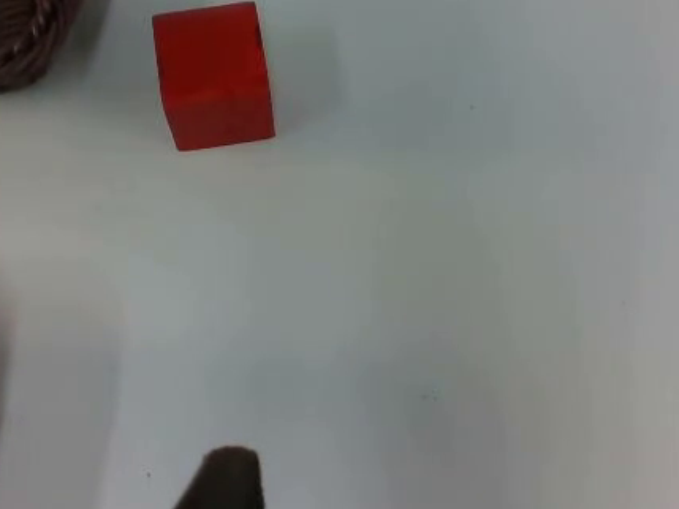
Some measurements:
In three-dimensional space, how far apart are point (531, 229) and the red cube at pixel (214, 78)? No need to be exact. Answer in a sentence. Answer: The straight-line distance between point (531, 229) and the red cube at pixel (214, 78) is 165 millimeters.
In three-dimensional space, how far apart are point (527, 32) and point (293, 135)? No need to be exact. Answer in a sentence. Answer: The straight-line distance between point (527, 32) and point (293, 135) is 133 millimeters.
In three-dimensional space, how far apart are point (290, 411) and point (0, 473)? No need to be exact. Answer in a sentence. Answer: The straight-line distance between point (290, 411) and point (0, 473) is 129 millimeters.
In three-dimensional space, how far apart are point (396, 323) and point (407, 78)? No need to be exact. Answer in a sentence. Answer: The straight-line distance between point (396, 323) and point (407, 78) is 131 millimeters.
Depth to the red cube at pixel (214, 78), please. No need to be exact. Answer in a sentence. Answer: Relative to the camera, the red cube at pixel (214, 78) sits at a depth of 435 millimeters.
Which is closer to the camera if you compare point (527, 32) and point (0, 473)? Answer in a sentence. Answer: In the comparison between point (527, 32) and point (0, 473), the closer to the camera is point (0, 473).
